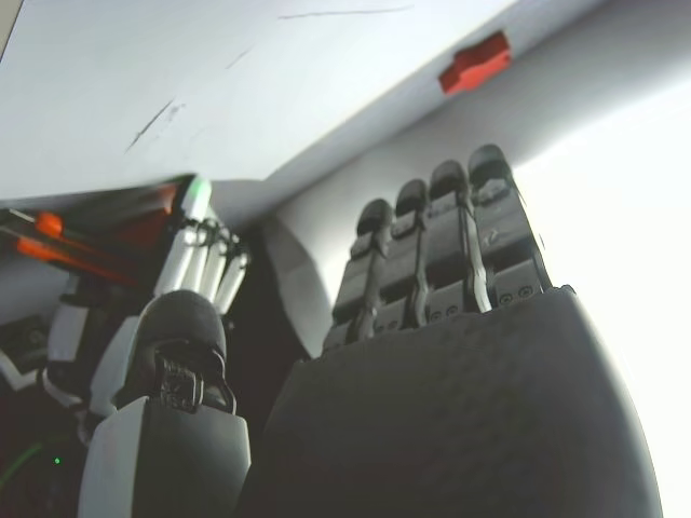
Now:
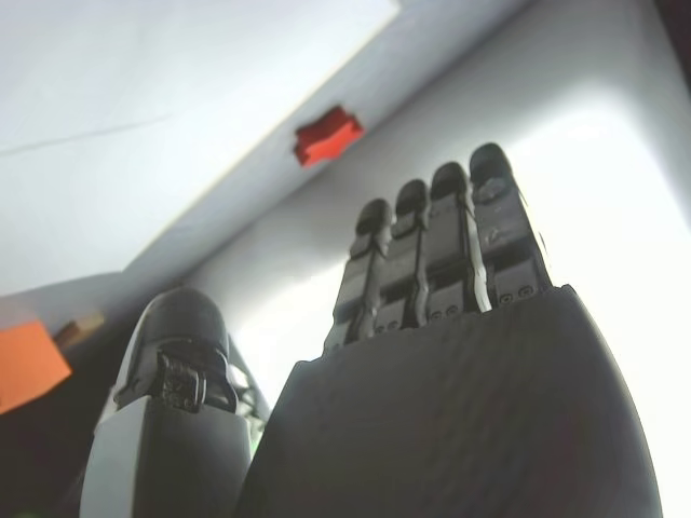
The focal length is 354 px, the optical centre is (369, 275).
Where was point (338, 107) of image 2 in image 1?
[500, 32]
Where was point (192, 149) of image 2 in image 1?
[392, 52]
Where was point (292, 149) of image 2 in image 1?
[438, 76]
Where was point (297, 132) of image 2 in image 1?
[456, 55]
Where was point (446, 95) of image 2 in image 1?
[589, 36]
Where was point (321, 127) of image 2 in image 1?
[478, 52]
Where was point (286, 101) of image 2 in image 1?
[480, 15]
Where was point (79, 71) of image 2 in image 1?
out of view
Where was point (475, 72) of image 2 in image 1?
[624, 15]
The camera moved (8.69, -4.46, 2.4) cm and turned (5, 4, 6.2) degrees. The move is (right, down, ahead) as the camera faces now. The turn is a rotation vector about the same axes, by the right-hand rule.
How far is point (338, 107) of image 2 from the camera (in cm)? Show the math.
Match in image 1: (500, 32)
Lens distortion: small
Without the rotation = (500, 32) rotated by (-5, -4, -6.2) degrees = (443, 69)
Shift in x = 443 - 338 = 105 px
Pixels from centre = 443 - 369 = 74 px
Depth = (focal length · move right - pixels from centre · move ahead) / shift = (354 · 8.69 - 74 · 2.4) / 105 = (3076.26 - 177.6) / 105 = 2898.66 / 105 = 27.6 cm
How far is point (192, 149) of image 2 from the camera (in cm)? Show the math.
Match in image 1: (392, 52)
Lens distortion: small
Without the rotation = (392, 52) rotated by (-5, -4, -6.2) degrees = (345, 93)
Shift in x = 345 - 192 = 153 px
Pixels from centre = 345 - 369 = -24 px
Depth = (focal length · move right - pixels from centre · move ahead) / shift = (354 · 8.69 - (-24) · 2.4) / 153 = (3076.26 - (-57.6)) / 153 = 3133.86 / 153 = 20.5 cm
